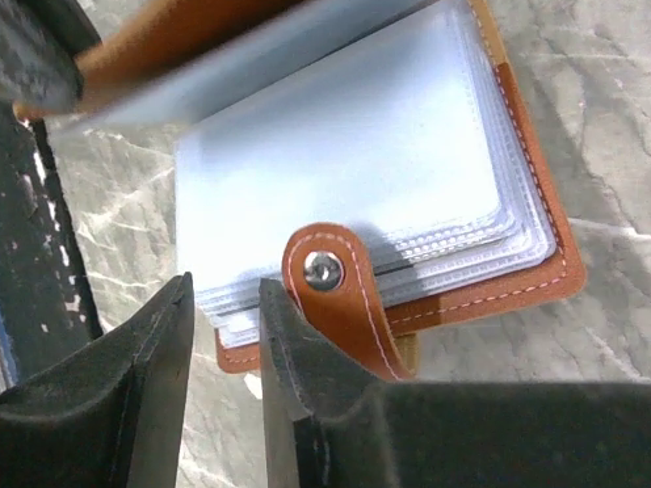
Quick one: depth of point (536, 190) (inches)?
5.0 inches.

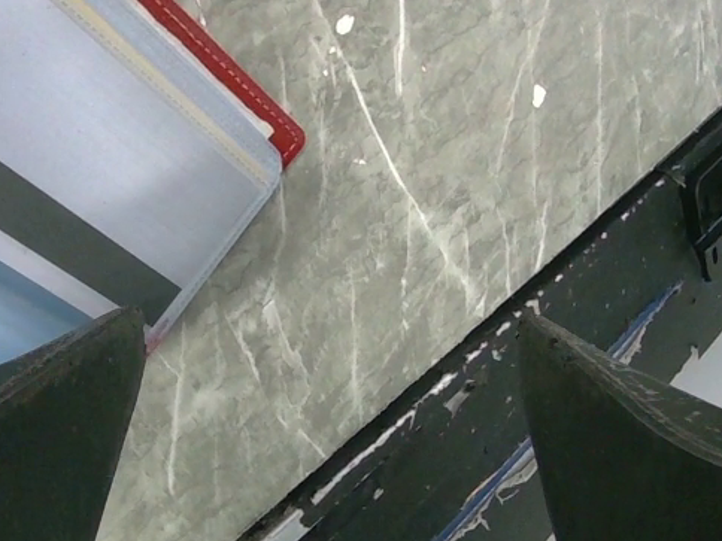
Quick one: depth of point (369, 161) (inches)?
9.0 inches.

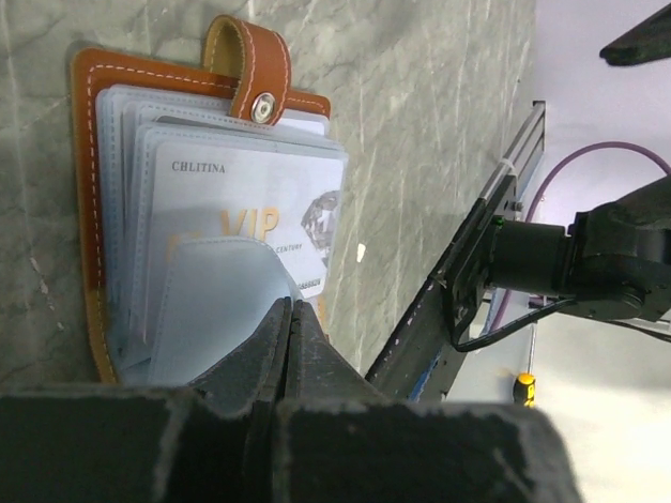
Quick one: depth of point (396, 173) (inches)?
10.4 inches.

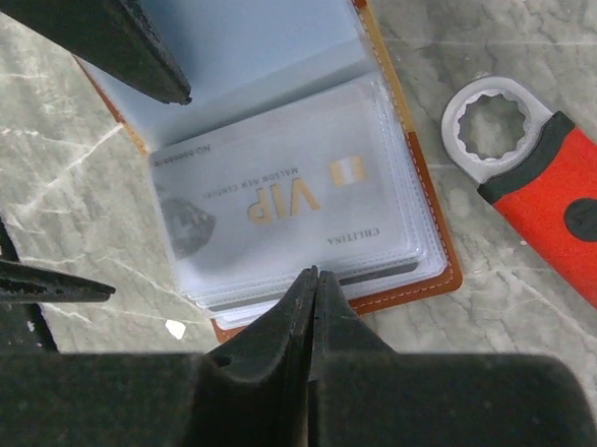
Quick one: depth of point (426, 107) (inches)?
5.8 inches.

